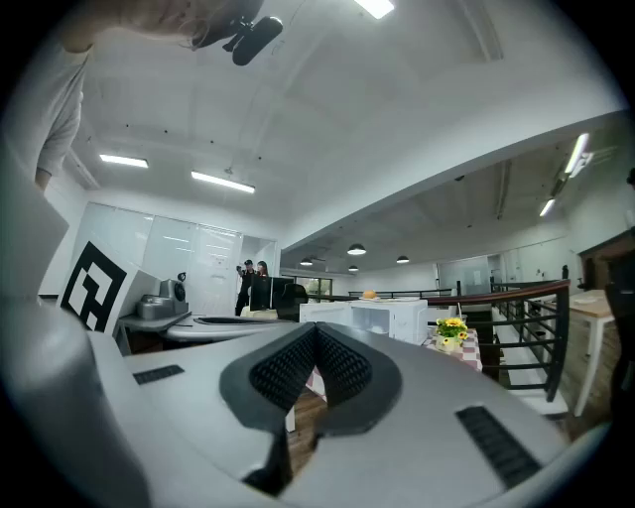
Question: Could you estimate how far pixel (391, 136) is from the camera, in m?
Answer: 1.68 metres, roughly.

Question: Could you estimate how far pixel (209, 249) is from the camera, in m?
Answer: Roughly 3.20 metres.

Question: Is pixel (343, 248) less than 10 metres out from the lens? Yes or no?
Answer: yes

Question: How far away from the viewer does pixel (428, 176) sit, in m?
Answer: It's 1.26 metres away.

